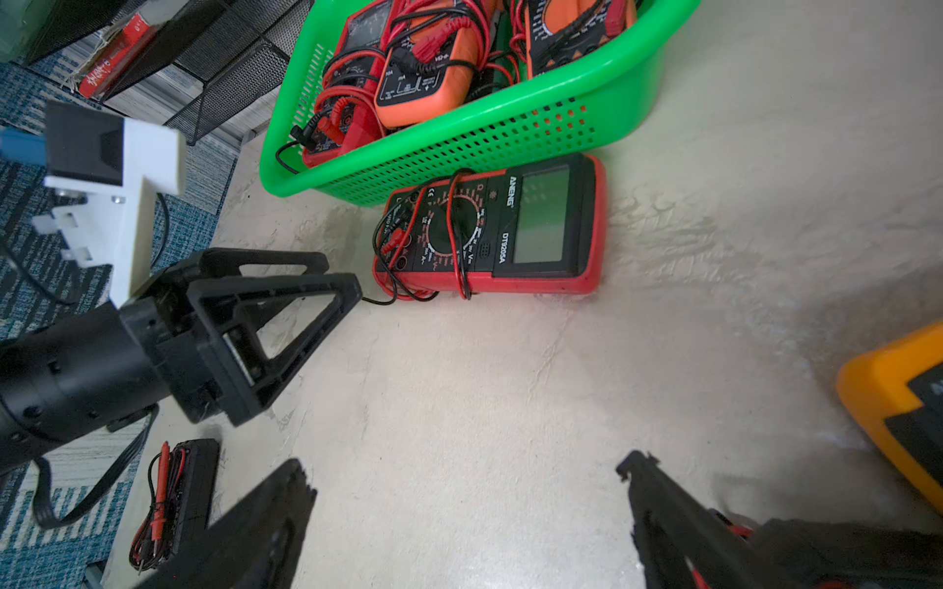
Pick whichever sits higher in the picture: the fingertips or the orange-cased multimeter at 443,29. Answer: The orange-cased multimeter at 443,29
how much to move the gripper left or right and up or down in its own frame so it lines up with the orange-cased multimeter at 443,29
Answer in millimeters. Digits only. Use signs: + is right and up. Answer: [-18, 139]
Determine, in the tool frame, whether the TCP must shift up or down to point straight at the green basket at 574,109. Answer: up
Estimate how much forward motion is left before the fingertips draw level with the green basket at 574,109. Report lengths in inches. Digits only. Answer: 6.3
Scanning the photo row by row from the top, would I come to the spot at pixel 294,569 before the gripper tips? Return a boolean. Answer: False
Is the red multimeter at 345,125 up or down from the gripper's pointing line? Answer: up
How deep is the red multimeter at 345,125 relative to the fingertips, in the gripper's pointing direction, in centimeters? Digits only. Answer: 25.8
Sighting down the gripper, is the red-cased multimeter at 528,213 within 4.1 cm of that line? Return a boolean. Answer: False
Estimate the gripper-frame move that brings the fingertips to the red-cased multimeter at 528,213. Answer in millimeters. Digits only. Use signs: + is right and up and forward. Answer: [41, 32, 161]
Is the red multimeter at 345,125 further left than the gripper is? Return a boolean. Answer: True
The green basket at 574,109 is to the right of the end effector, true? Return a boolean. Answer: True
